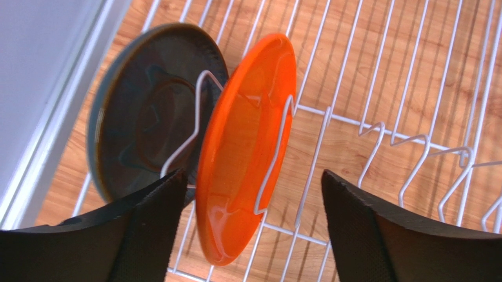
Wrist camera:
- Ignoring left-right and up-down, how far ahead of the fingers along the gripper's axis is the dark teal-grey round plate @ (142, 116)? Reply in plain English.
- Approximately 1.2 inches.
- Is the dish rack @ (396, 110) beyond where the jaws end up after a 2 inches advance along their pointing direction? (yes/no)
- Yes
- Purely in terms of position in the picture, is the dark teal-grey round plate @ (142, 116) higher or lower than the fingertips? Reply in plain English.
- The dark teal-grey round plate @ (142, 116) is higher in the picture.
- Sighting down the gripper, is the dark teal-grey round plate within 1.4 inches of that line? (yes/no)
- No
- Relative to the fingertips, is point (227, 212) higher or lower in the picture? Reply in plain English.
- In the picture, point (227, 212) appears lower than the fingertips.
